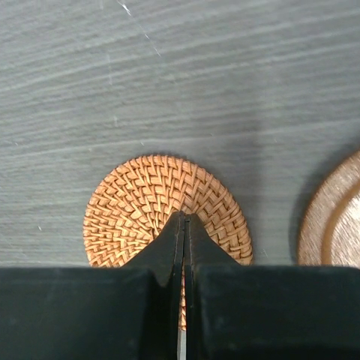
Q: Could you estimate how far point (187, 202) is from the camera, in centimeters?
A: Estimated at 15.0 cm.
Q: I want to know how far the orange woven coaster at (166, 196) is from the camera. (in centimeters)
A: About 15.4 cm.
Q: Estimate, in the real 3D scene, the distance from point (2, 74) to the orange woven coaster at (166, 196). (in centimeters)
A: That's roughly 13.2 cm.
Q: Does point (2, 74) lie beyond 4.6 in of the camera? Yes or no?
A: yes
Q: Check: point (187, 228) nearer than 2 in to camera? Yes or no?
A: no
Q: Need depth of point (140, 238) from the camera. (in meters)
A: Somewhere near 0.162 m.
